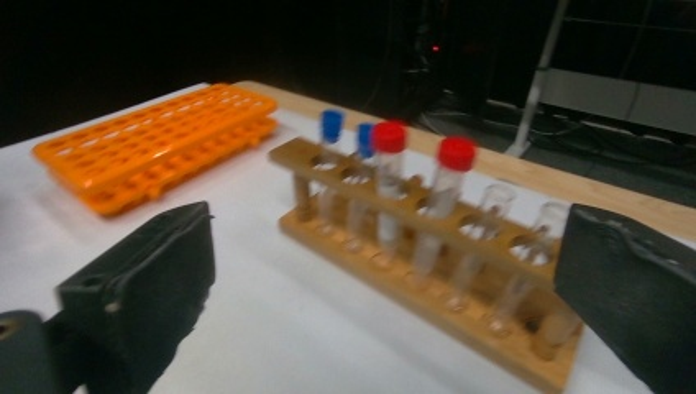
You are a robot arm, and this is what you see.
Prompt: If objects are stored in an array ordered by image column, with index 0 at the left, which gets index 0: the red cap seen at (457, 148) or the blue cap seen at (332, 117)?
Response: The blue cap

Prompt: Which horizontal direction in the image must a gripper holding the blue cap seen at (332, 117) go to deliver it to the red cap seen at (457, 148), right or left?
Response: Right

